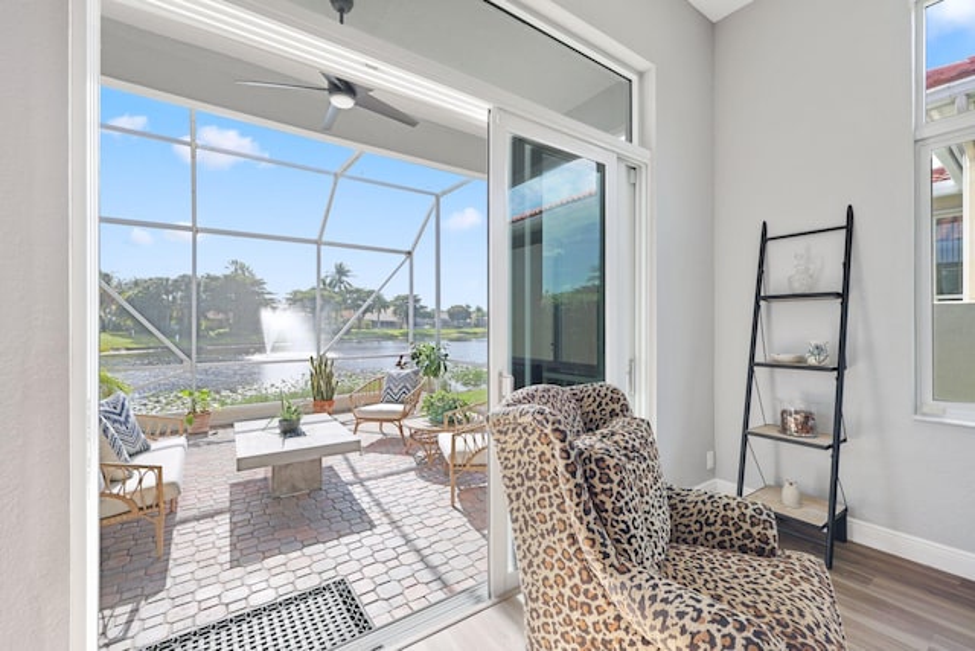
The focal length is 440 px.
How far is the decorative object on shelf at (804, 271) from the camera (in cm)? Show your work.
Edge pixels: (805, 245), (805, 292)
Physical size ≈ 27.7 cm
Apparent size = 292 - 245 = 47 px
Distance = focal length × physical size / apparent size = 440 × 27.7 / 47 = 259.3 cm
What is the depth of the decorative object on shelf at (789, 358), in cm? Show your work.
Edge pixels: (769, 358), (805, 358)
Physical size ≈ 20.6 cm
Apparent size = 805 - 769 = 36 px
Distance = focal length × physical size / apparent size = 440 × 20.6 / 36 = 251.8 cm
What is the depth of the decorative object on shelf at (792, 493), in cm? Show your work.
Edge pixels: (790, 479), (790, 508)
Physical size ≈ 15.8 cm
Apparent size = 508 - 479 = 29 px
Distance = focal length × physical size / apparent size = 440 × 15.8 / 29 = 239.7 cm
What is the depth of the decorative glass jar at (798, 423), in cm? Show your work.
Edge pixels: (780, 421), (815, 421)
Physical size ≈ 19.9 cm
Apparent size = 815 - 780 = 35 px
Distance = focal length × physical size / apparent size = 440 × 19.9 / 35 = 250.2 cm
